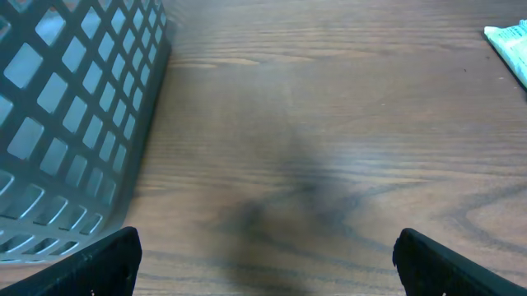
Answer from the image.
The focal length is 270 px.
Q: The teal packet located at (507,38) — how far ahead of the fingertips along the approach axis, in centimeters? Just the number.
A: 28.5
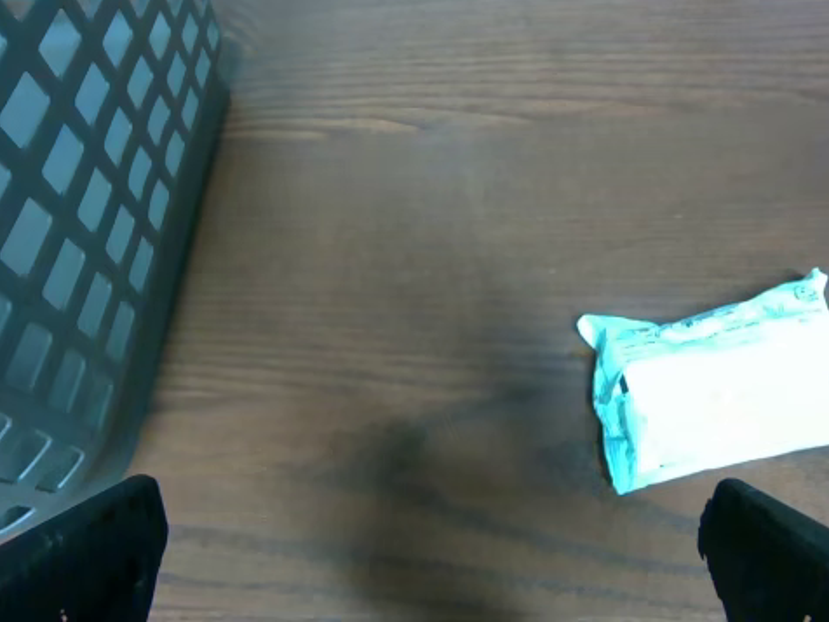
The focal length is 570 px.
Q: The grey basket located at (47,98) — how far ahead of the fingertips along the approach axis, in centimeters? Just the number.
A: 14.1
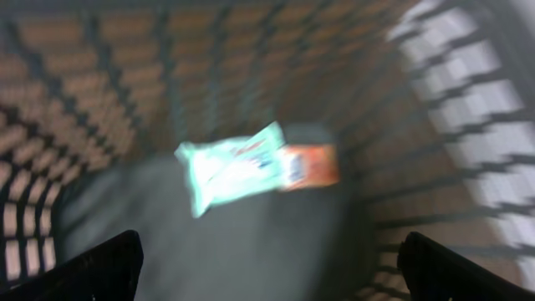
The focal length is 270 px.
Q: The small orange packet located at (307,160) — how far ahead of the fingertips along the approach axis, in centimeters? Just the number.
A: 23.4
